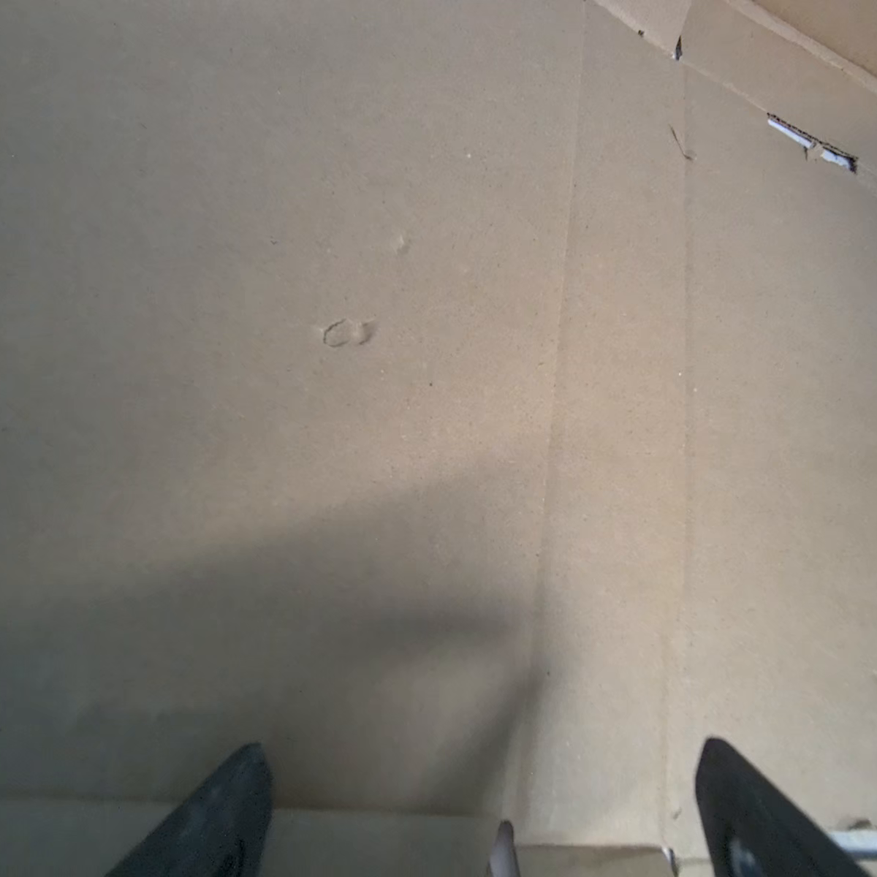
In the end effector frame, the vertical misalignment between the approach axis and the box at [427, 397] is 2 inches up.
The distance between the lens and the box is 5 inches.
